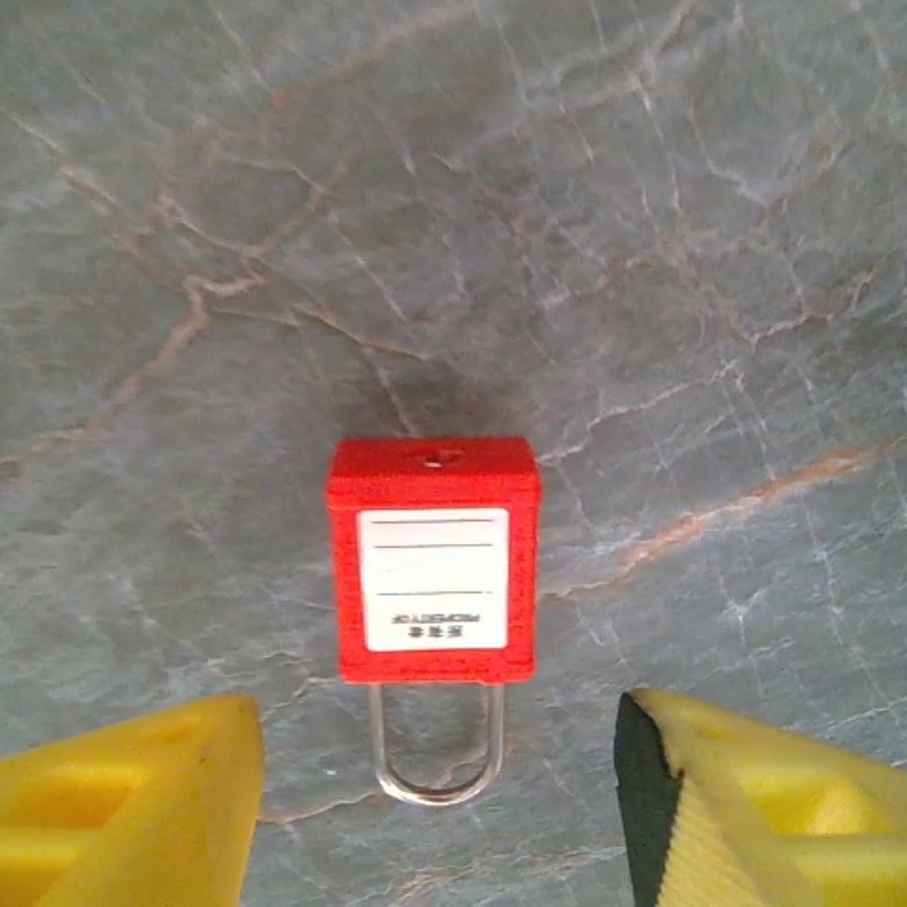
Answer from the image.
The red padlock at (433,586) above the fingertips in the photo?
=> yes
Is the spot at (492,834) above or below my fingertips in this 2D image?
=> below
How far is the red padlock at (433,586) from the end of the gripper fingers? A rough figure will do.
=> 2 inches
